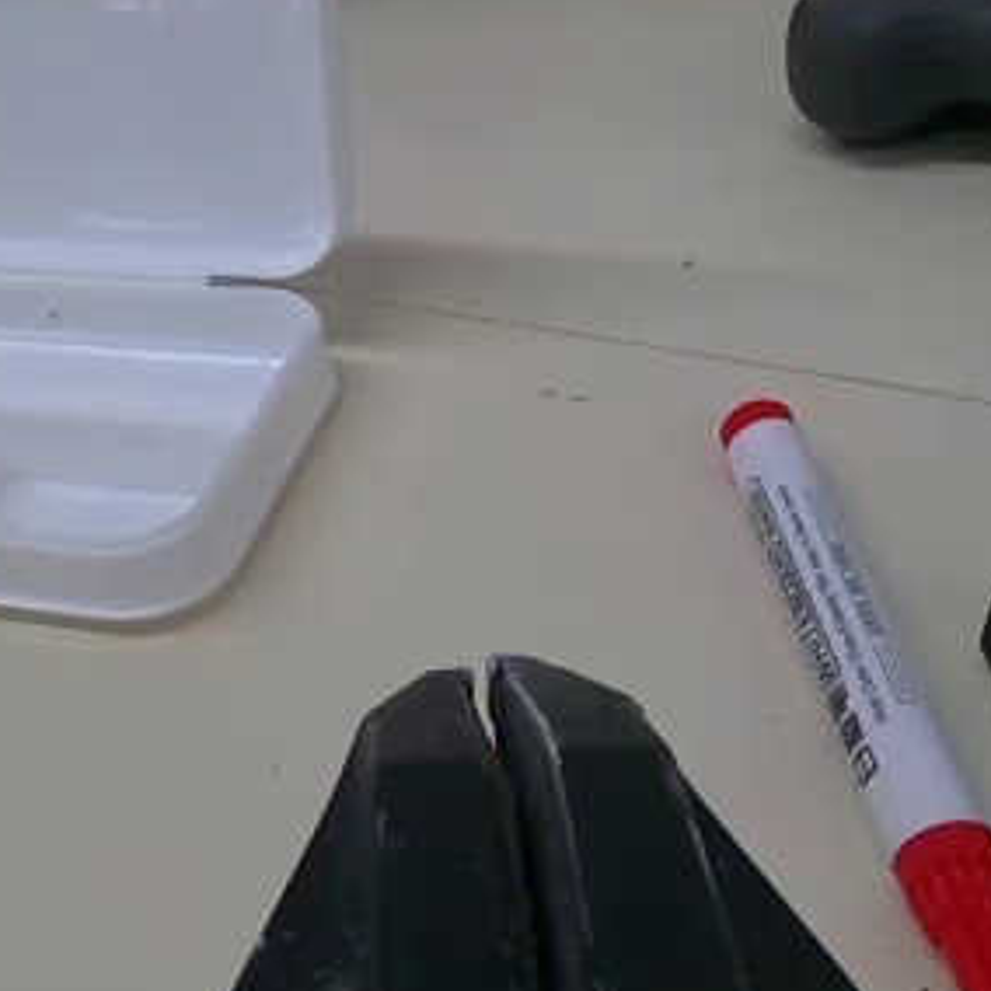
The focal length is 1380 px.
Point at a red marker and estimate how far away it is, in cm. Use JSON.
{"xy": [891, 717], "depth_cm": 19.2}
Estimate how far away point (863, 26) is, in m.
0.309
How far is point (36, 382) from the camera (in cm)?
29.0
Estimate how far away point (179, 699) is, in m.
0.217
